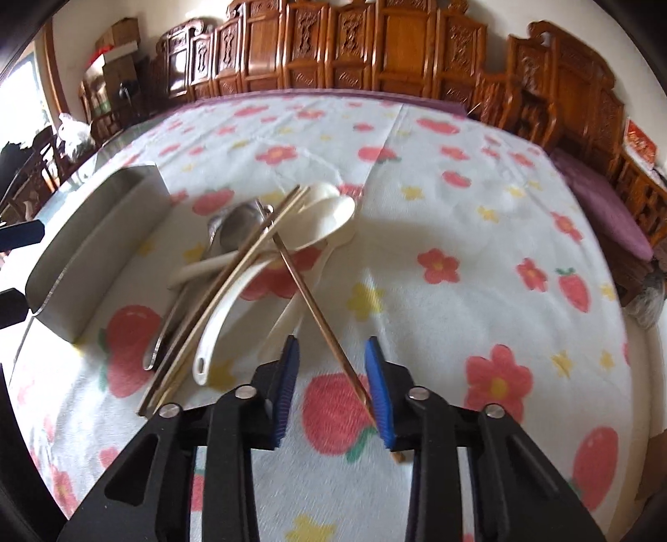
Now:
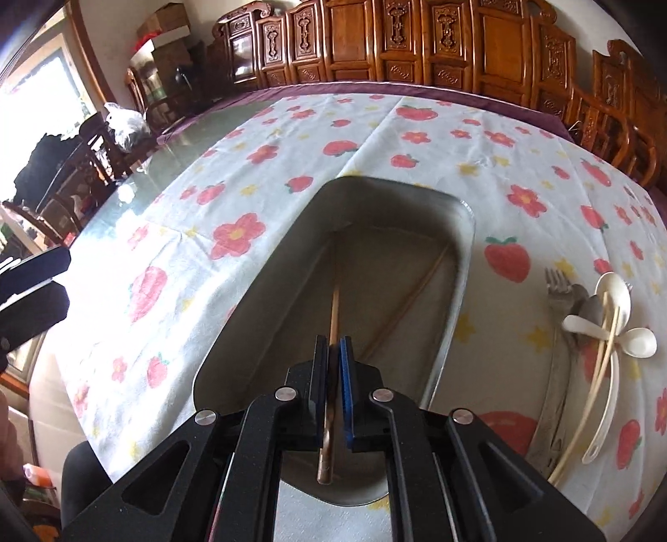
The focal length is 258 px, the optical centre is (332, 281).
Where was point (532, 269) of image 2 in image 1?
[229, 203]
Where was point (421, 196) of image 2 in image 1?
[146, 169]
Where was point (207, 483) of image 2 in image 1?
on the gripper
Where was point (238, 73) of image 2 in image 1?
[172, 88]
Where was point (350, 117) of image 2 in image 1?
[198, 124]
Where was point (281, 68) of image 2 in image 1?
[206, 82]
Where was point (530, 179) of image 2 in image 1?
[305, 138]
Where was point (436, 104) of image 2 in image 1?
[279, 100]
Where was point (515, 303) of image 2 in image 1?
[193, 229]
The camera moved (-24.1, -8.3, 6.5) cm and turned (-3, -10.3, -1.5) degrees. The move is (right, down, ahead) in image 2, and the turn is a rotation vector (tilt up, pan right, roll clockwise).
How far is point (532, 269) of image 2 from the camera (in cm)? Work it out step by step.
Match in image 1: (229, 203)
Lens distortion: too large to triangulate
Depth ≈ 18.3 cm
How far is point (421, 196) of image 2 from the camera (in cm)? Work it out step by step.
Match in image 1: (146, 169)
Lens distortion: too large to triangulate
Depth ≈ 18.5 cm
